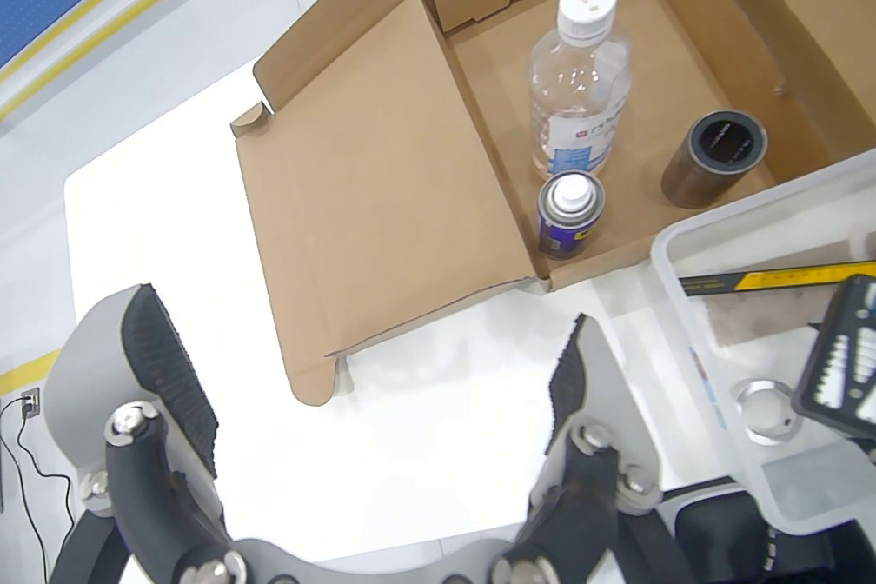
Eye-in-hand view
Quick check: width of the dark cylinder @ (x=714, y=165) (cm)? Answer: About 5.0 cm.
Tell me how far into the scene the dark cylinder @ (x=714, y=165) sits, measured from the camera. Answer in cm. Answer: About 28.3 cm.
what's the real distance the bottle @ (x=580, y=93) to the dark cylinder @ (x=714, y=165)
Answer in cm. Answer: About 11.9 cm.
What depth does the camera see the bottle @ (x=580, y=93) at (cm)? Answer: About 25.7 cm.
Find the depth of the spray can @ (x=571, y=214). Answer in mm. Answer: About 283 mm.
